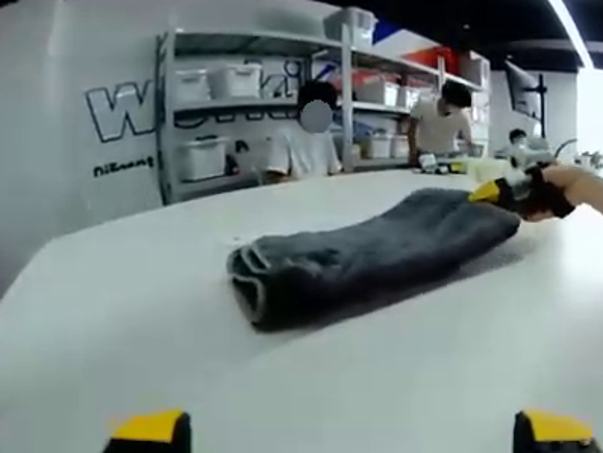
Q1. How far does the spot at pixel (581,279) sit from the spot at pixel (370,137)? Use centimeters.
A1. 293 cm

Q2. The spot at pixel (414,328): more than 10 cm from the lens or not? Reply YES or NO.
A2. YES

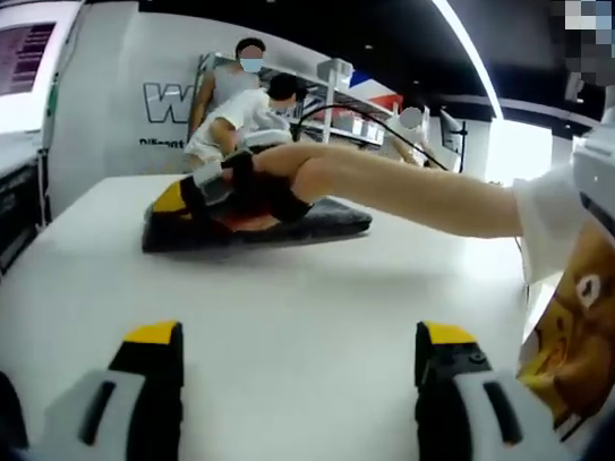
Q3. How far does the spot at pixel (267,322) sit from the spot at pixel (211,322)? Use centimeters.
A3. 4 cm

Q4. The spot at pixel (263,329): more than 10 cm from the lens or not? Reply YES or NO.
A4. YES

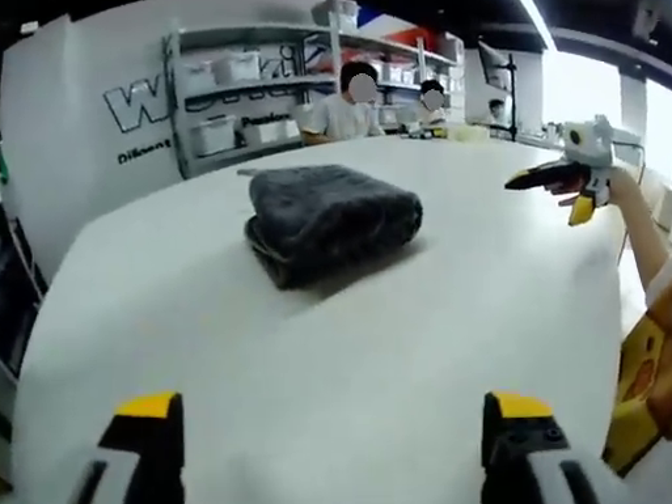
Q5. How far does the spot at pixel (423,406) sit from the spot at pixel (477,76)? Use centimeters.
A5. 606 cm

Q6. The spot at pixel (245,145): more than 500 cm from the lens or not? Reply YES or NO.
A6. NO

